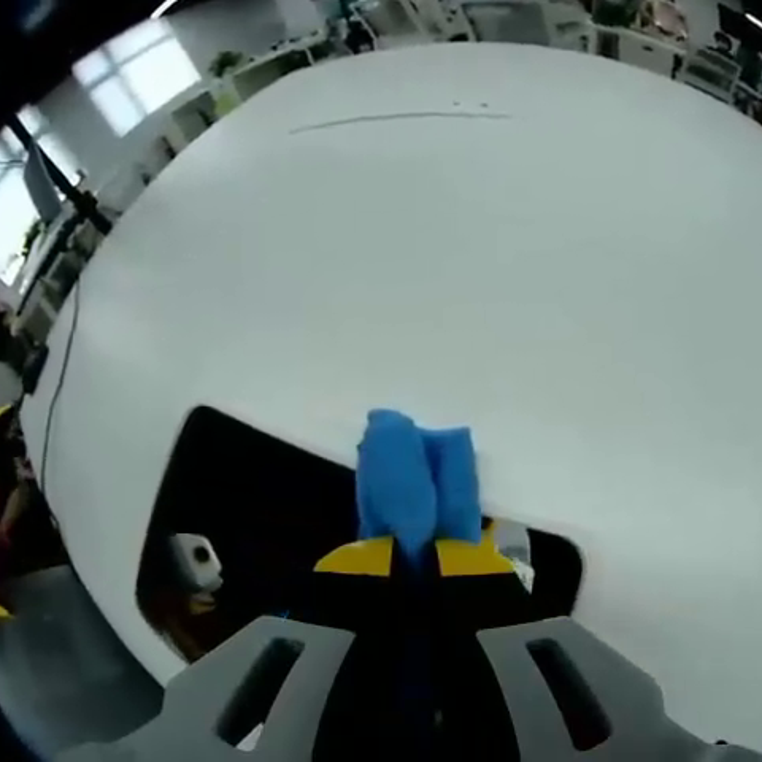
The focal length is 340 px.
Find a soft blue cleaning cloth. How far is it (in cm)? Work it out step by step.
Position in the image: (416, 480)
Edges: (356, 484), (477, 484)
Size in pixels = 477 - 356 = 121 px
Physical size ~ 4.2 cm
Distance = focal length * physical size / size in pixels = 340 * 4.2 / 121 = 11.8 cm
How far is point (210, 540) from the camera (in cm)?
14.7
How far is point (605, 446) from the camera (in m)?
0.127
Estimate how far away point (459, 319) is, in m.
0.168
